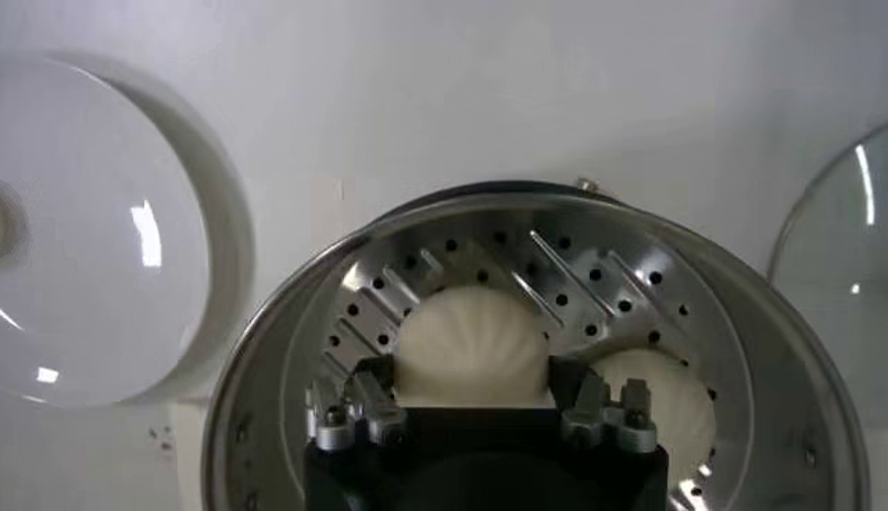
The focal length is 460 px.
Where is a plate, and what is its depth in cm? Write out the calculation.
Pixel: (103, 233)
Edge pixels: (105, 84), (105, 403)
Size in the image = 403 - 84 = 319 px
Physical size: about 29.9 cm
Distance from the camera = focal length * physical size / size in the image = 460 * 29.9 / 319 = 43.1 cm
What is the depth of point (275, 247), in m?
0.418
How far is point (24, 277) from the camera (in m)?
0.442
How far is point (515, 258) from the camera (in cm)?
25.5
